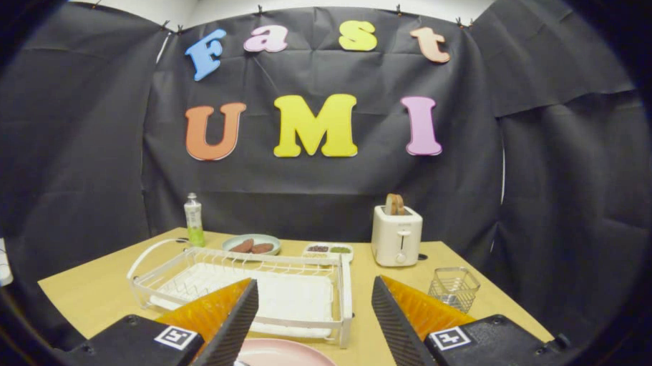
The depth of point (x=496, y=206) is 86 centimetres.
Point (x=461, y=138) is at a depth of 90 centimetres.
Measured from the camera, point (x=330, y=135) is 93 centimetres away.
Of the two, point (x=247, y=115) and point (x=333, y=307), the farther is point (x=247, y=115).
